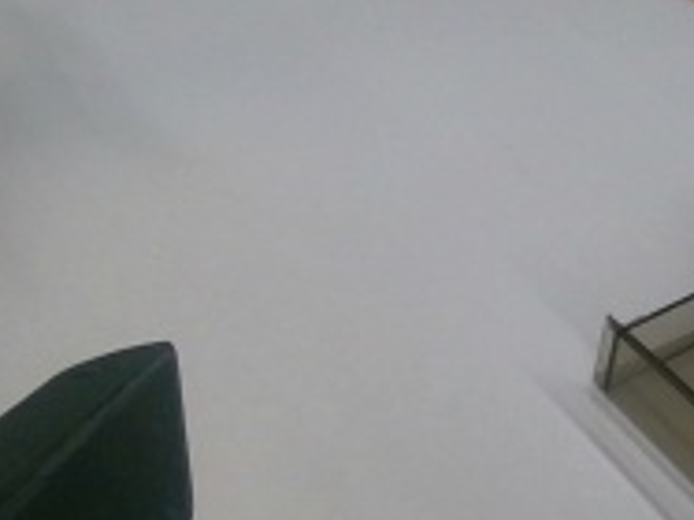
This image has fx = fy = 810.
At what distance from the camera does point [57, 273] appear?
322 mm
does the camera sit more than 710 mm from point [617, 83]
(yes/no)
no
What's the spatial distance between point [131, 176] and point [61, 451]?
311 mm
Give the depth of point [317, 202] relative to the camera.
350 mm
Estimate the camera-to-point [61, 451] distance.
71 mm
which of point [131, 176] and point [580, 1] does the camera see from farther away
point [580, 1]
